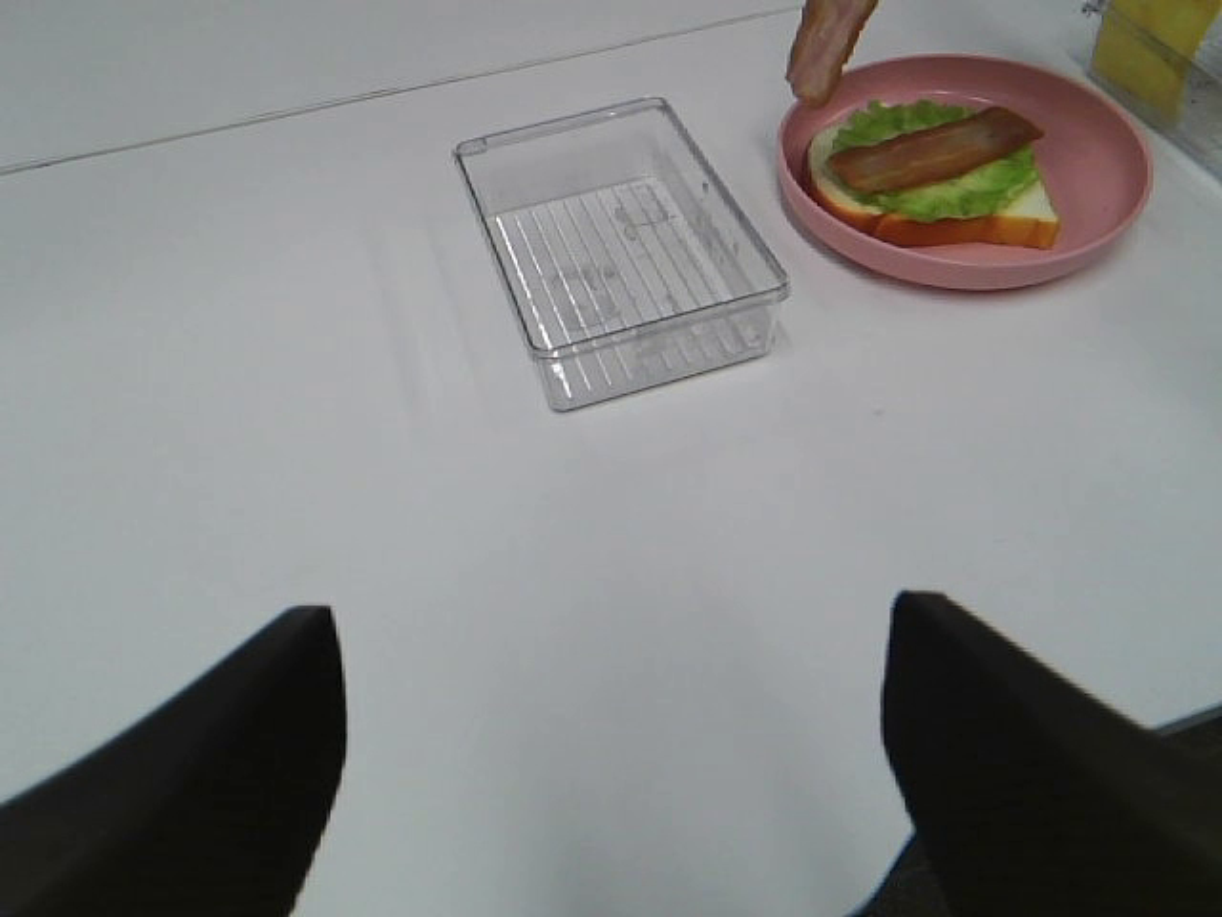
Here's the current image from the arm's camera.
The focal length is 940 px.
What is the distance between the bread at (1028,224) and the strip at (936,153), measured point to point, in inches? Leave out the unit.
2.6
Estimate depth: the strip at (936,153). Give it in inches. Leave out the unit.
21.6
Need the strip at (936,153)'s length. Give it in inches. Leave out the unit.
4.8
